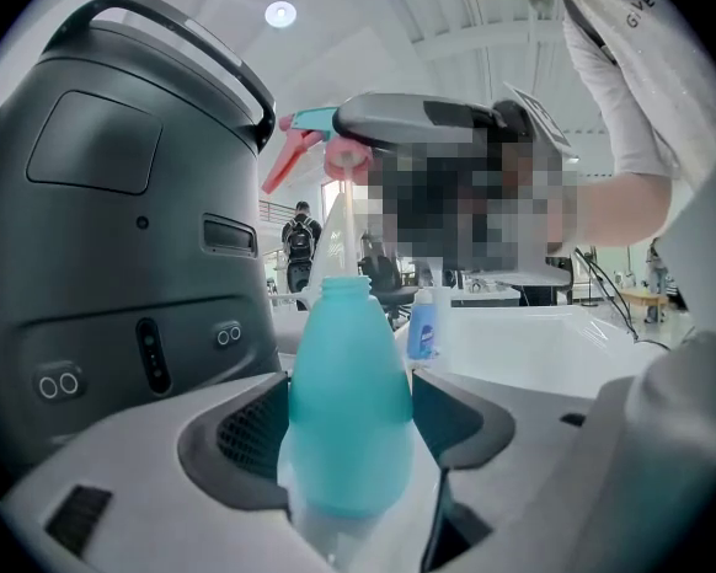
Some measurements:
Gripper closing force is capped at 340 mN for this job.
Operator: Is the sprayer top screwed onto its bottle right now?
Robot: No, the sprayer top is being held above the open bottle.
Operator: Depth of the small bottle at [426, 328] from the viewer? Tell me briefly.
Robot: 28.6 centimeters.
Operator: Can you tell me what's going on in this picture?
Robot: A gripper holds a translucent bottle upright while a spray top is held above its open neck, with a dark rounded machine on the left and a bright indoor space with people behind.
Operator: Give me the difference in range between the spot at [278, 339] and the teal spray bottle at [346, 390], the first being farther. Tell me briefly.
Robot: by 50.9 centimeters
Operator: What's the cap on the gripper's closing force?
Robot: 340 mN
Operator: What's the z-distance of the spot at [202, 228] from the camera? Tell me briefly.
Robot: Depth: 20.8 centimeters.
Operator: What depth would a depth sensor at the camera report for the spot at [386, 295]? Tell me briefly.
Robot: Approximately 146.5 centimeters.
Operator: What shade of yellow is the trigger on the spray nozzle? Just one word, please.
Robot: Pink
